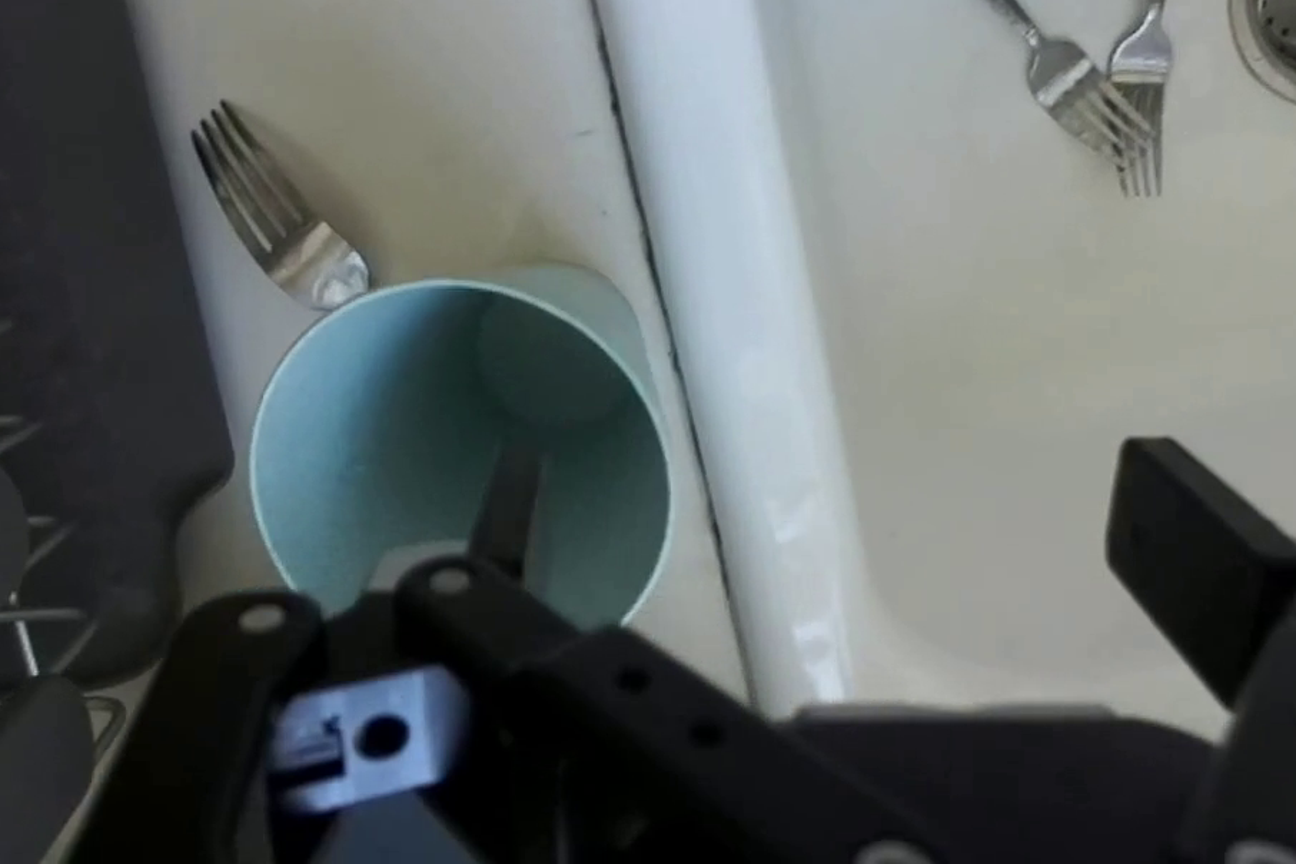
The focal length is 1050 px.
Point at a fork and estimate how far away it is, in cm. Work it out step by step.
Pixel: (315, 265)
Edges: (243, 240), (298, 192)
Size in the image = √((298 - 243)² + (240 - 192)²) = 73 px
Real size ≈ 2.3 cm
Distance = focal length · real size / size in the image = 1050 · 2.3 / 73 = 33.1 cm
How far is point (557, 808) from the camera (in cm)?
9.8
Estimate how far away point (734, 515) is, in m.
0.333
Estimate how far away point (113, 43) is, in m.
0.310
